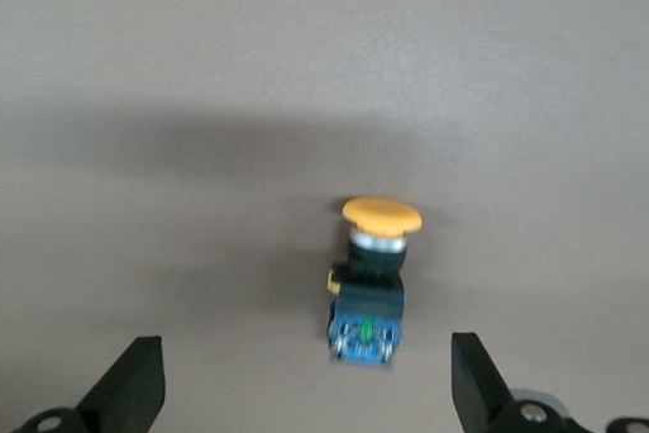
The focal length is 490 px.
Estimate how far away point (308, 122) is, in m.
0.251
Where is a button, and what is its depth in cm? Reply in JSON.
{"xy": [372, 282], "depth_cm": 23.9}
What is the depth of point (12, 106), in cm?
25.1
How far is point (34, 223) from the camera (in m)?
0.258
